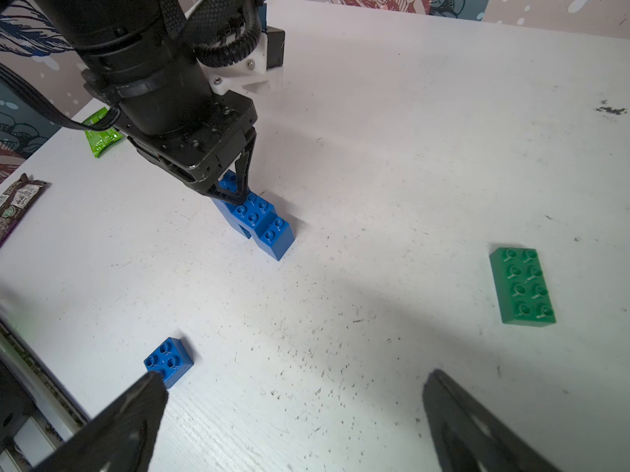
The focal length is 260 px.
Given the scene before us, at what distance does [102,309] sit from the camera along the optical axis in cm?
29.6

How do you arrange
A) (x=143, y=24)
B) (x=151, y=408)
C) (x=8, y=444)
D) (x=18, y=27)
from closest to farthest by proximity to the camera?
1. (x=151, y=408)
2. (x=143, y=24)
3. (x=8, y=444)
4. (x=18, y=27)

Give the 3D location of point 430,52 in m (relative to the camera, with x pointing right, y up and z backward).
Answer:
(0.180, 0.269, -0.430)

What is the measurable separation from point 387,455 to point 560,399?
0.478 ft

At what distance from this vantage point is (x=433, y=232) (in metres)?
0.30

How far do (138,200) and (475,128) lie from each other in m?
0.47

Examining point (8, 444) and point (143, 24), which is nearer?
point (143, 24)

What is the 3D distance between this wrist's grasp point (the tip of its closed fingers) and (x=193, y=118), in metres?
0.16

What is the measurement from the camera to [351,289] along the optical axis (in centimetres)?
28.2

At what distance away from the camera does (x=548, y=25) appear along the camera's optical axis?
443 millimetres

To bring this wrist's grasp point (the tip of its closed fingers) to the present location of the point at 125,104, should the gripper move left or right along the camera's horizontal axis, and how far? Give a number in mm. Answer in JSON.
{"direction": "left", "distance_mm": 104}

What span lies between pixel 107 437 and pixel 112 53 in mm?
151

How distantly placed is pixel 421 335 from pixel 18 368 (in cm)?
43.8

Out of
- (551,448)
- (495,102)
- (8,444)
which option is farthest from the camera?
(495,102)

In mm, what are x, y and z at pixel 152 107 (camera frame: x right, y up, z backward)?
(-96, 70, -148)

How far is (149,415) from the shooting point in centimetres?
8.3

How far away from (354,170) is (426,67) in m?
0.21

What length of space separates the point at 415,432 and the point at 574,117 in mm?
390

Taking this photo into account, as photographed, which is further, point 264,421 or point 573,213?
point 573,213

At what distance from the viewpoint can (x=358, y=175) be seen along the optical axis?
0.34 metres

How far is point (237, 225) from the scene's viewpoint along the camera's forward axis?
0.29 metres

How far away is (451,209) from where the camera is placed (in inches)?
12.28

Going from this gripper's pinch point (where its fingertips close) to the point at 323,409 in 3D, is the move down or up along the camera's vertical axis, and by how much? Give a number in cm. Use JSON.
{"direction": "down", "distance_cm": 9.4}

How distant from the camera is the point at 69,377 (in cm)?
26.7

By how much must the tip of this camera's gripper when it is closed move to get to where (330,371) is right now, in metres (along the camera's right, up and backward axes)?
(0.020, -0.069, -0.156)

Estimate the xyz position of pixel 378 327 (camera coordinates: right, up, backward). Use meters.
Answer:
(0.061, -0.083, -0.265)

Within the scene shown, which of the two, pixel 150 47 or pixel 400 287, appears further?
pixel 400 287
